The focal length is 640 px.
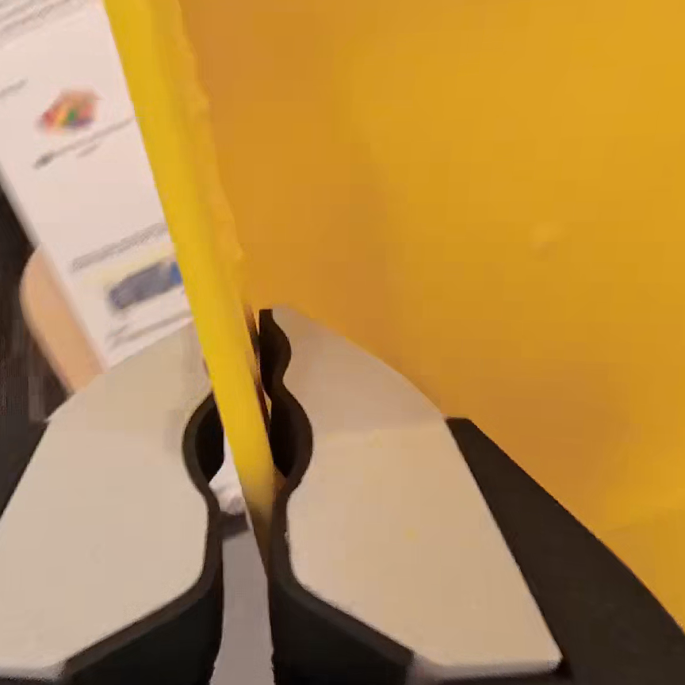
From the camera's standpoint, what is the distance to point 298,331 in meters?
0.115

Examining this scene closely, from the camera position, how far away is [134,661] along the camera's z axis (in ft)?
0.205

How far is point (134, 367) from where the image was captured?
4.02 inches

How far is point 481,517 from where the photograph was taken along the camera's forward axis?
8.2cm

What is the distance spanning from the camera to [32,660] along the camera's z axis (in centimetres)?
5.8

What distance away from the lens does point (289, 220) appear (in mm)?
174

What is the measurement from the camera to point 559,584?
0.243ft
